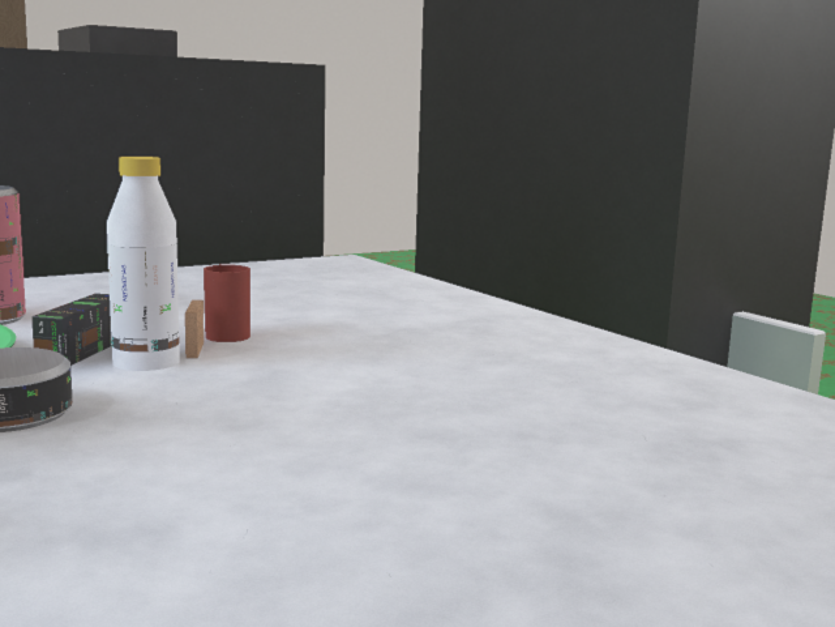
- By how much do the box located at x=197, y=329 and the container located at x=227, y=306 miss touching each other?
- 9 millimetres
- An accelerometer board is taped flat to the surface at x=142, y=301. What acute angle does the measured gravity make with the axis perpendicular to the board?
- 90 deg
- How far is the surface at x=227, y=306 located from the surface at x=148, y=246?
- 119 millimetres
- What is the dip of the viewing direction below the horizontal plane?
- 13 deg
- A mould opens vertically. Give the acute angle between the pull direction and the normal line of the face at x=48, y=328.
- 90 deg
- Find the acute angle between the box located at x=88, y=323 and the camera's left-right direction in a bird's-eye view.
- 79 deg
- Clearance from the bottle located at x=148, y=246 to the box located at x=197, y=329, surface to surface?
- 5 millimetres
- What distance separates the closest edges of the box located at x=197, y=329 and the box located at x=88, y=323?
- 60 millimetres
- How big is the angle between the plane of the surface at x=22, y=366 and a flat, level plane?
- 0 deg
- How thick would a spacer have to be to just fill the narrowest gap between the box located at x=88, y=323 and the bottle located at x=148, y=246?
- 23 millimetres
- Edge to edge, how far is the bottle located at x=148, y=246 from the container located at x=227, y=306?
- 54 millimetres
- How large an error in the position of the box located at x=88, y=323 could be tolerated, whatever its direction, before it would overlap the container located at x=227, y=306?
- 69 millimetres
